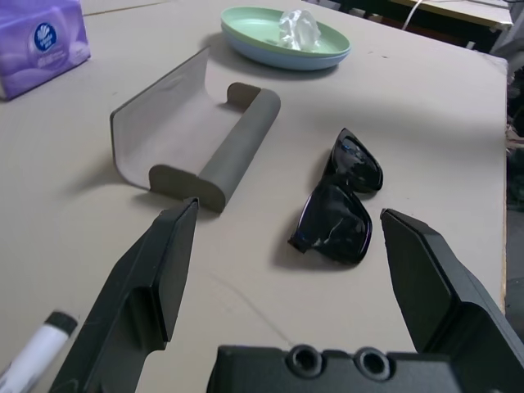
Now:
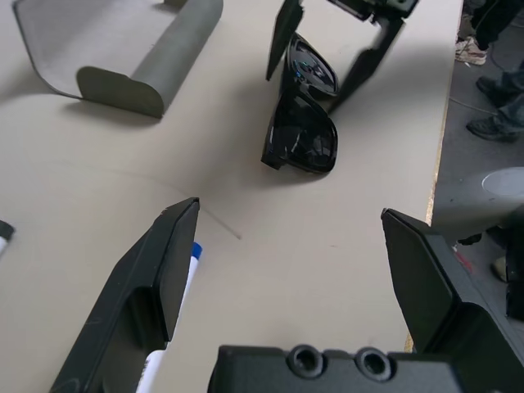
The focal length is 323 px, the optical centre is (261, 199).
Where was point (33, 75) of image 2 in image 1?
[111, 167]
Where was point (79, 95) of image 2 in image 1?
[148, 187]
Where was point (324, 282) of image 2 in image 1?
out of view
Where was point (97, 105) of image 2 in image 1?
[162, 196]
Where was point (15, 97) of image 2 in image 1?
[93, 187]
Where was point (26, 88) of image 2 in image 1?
[103, 178]
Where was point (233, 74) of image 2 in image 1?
[288, 170]
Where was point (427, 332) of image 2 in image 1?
on the gripper
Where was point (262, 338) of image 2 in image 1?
out of view
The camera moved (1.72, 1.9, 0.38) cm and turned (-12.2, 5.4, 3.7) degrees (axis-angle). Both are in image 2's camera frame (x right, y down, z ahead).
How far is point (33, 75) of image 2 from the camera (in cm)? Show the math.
In image 1: (111, 167)
Lens distortion: small
Corrected for the turn = (111, 167) rotated by (12.2, -5.4, -3.7) degrees = (60, 103)
Shift in y = 103 - 75 = 28 px
Pixels from centre = 103 - 199 = -96 px
Depth = (focal length * move down - pixels from centre * move ahead) / shift = (323 * 1.9 - (-96) * 0.38) / 28 = (613.7 - (-36.48)) / 28 = 650.18 / 28 = 23.2 cm
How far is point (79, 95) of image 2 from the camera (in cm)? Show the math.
In image 1: (148, 187)
Lens distortion: small
Corrected for the turn = (148, 187) rotated by (12.2, -5.4, -3.7) degrees = (106, 124)
Shift in y = 124 - 95 = 29 px
Pixels from centre = 124 - 199 = -75 px
Depth = (focal length * move down - pixels from centre * move ahead) / shift = (323 * 1.9 - (-75) * 0.38) / 29 = (613.7 - (-28.5)) / 29 = 642.2 / 29 = 22.1 cm
